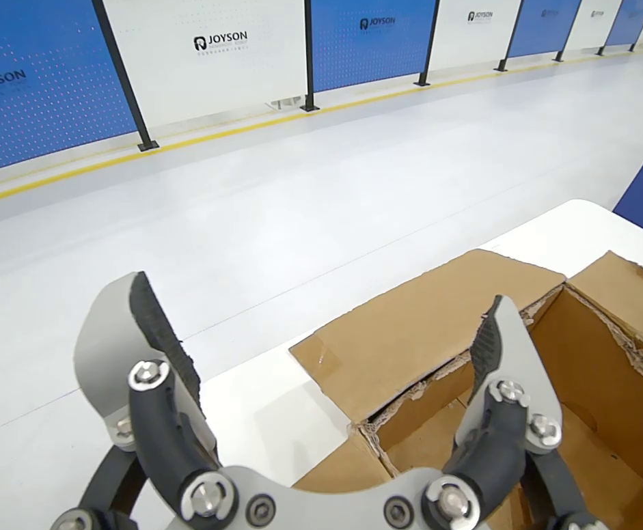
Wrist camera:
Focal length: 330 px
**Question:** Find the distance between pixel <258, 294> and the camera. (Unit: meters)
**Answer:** 1.44 m

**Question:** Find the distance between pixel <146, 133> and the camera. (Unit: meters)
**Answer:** 2.35 m

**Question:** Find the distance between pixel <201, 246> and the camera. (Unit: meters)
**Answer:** 1.66 m

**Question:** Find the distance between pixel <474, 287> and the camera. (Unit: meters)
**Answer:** 0.37 m

